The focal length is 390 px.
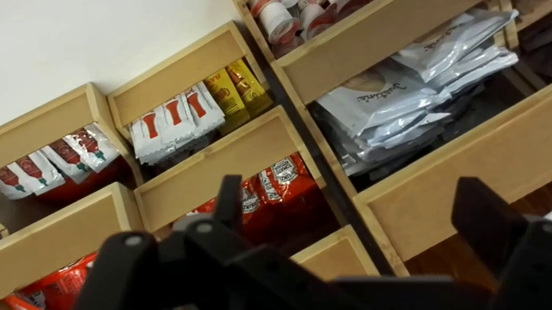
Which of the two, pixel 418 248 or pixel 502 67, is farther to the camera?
pixel 502 67

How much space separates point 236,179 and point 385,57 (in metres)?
0.190

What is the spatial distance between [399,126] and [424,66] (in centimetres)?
4.2

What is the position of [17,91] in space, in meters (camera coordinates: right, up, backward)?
(-0.260, 0.064, -0.393)

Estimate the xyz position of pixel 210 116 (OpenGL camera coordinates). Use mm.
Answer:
(-68, 40, -408)

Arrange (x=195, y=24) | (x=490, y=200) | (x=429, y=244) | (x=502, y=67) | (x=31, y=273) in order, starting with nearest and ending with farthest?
(x=490, y=200), (x=429, y=244), (x=502, y=67), (x=31, y=273), (x=195, y=24)

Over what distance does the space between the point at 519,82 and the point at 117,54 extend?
0.370 metres

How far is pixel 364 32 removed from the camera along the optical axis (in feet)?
1.001

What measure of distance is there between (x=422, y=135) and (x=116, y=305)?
251 millimetres

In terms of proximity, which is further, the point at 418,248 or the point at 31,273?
the point at 31,273

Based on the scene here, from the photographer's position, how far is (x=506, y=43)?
30.7cm

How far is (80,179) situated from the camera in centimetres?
44.8

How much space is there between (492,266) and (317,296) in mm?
83

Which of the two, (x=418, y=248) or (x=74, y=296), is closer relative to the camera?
(x=418, y=248)

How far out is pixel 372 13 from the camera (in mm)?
310

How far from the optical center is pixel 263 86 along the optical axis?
1.427ft

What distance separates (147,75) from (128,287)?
0.380 meters

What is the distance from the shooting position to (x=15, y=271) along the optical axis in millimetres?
343

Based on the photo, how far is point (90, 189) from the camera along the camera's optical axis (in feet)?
1.549

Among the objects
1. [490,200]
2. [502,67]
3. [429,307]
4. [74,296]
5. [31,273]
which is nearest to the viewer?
[429,307]

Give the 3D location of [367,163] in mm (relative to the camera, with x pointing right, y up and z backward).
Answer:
(71, -7, -306)

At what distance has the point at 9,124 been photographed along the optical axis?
1.362 ft

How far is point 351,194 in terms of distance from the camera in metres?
0.317
